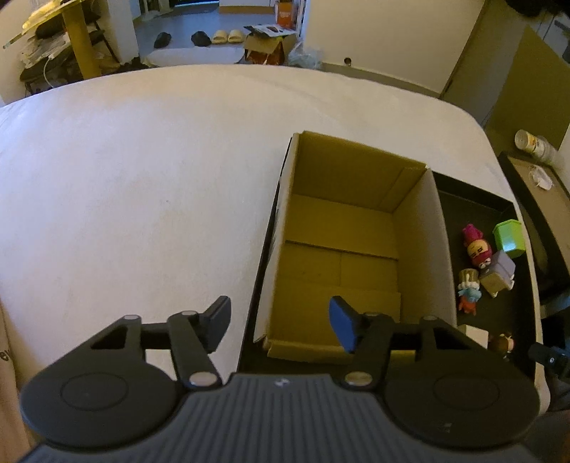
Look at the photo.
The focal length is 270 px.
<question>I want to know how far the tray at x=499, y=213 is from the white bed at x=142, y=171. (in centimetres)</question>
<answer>60.1 cm</answer>
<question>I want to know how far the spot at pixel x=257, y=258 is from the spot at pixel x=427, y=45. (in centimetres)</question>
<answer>157.0 cm</answer>
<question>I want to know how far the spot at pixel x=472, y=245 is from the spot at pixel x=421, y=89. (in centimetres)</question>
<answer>149.1 cm</answer>
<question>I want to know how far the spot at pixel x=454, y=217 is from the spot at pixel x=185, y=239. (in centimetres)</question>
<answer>38.3 cm</answer>
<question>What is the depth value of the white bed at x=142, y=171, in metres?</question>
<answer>0.339 m</answer>
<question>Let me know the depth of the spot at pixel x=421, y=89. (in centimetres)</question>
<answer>128.6 cm</answer>
